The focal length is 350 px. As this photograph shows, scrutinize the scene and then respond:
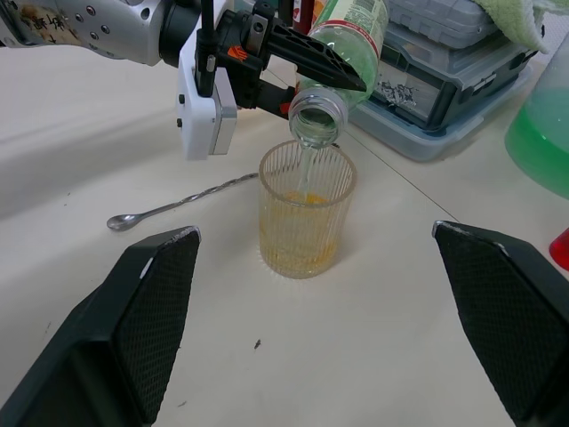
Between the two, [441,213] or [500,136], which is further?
[500,136]

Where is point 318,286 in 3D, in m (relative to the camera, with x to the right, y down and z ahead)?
(0.029, 0.063, 0.291)

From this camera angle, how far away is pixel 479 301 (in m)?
0.080

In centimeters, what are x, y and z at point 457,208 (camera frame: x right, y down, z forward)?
(17.9, -0.2, 35.6)

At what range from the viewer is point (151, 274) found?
69mm

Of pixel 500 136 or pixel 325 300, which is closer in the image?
pixel 325 300

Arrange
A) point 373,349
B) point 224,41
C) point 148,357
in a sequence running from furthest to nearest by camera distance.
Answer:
point 373,349 > point 224,41 > point 148,357

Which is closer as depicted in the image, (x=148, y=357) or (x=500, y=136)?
(x=148, y=357)

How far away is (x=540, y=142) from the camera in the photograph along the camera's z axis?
1.179ft

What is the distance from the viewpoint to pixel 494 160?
0.408 meters

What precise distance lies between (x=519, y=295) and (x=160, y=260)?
72 mm

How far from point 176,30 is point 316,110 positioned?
102mm

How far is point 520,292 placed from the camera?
0.218 ft

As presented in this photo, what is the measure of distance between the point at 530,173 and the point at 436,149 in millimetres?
107

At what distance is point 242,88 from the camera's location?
231mm

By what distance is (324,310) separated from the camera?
0.909 ft

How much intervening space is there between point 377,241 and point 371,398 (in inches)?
5.35

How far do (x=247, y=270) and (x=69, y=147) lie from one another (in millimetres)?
247

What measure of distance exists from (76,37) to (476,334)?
10.81 inches

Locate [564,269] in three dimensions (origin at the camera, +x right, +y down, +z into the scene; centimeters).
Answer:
(25.1, 5.2, 30.7)

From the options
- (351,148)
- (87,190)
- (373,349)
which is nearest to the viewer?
(373,349)

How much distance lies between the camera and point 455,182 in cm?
38.1

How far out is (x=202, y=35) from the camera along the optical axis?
0.564 ft
